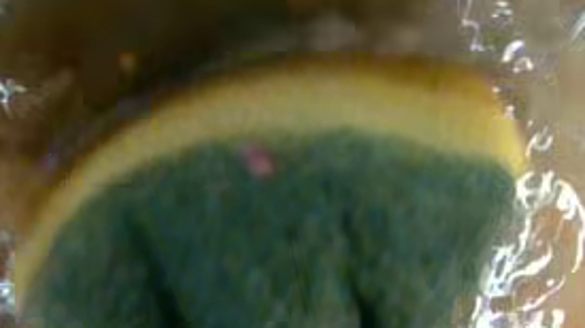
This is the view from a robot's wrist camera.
Question: The spot at pixel (277, 154) is how far from the camera? Use centimeters. Leave out the unit.
Answer: 7.6

Question: The spot at pixel (543, 109) is how far from the camera? Use centimeters. Leave out the unit.
Answer: 9.2

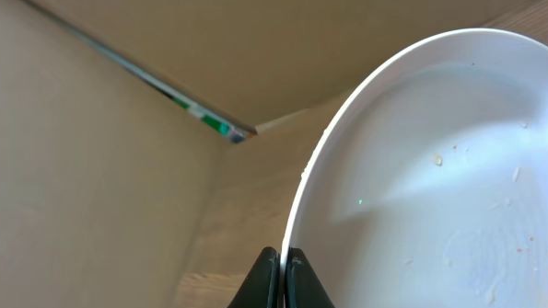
Question: The spot at pixel (378, 47) is how far from the camera? Use centimeters. Leave out the unit.
Answer: 50.1

Question: The spot at pixel (49, 274) is how far from the camera? Use centimeters. Leave out the unit.
Answer: 61.8

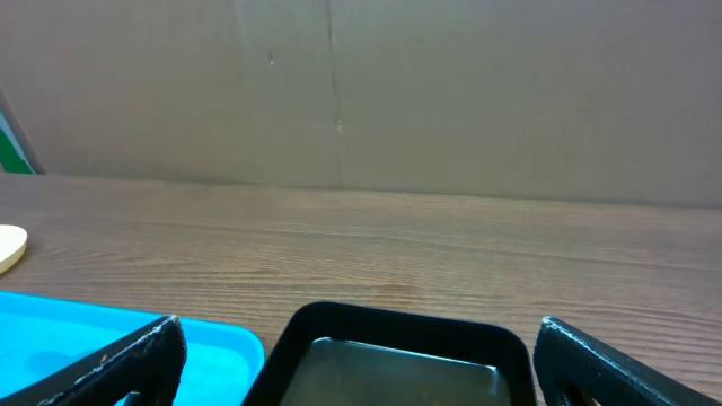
Question: The spot at pixel (318, 47) is how far from the camera? Use centimeters. Leave out the unit.
Answer: 56.4

Question: The spot at pixel (622, 123) is how far from the camera? Use centimeters. Leave out the unit.
Answer: 52.6

